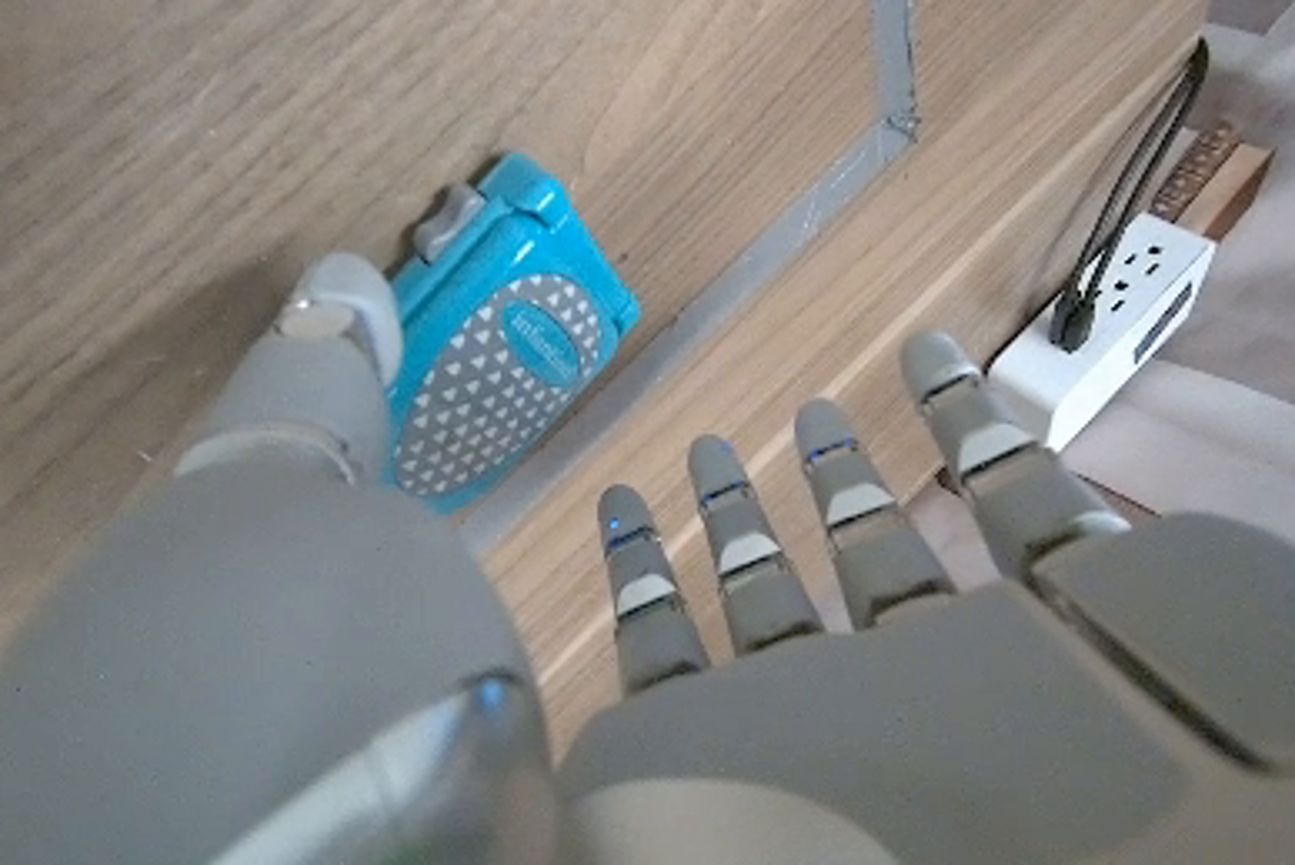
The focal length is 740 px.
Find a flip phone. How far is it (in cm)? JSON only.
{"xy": [505, 372], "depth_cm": 17.6}
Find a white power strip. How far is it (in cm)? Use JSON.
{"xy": [1119, 322], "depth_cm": 42.6}
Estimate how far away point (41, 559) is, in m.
0.164
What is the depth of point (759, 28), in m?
0.209
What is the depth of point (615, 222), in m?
0.214
